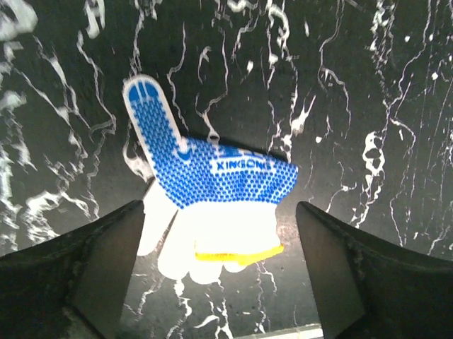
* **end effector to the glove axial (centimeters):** 4.9
